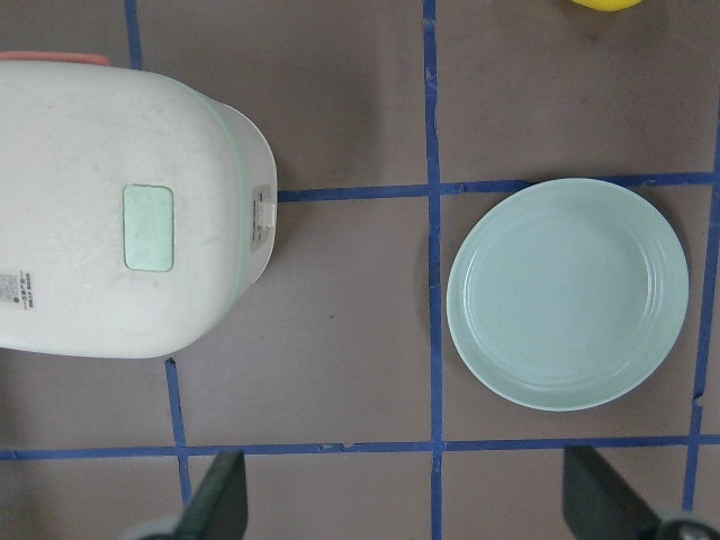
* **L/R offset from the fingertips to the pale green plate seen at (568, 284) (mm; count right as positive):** +166
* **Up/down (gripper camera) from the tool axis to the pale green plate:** up
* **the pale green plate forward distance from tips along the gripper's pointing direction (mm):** 294
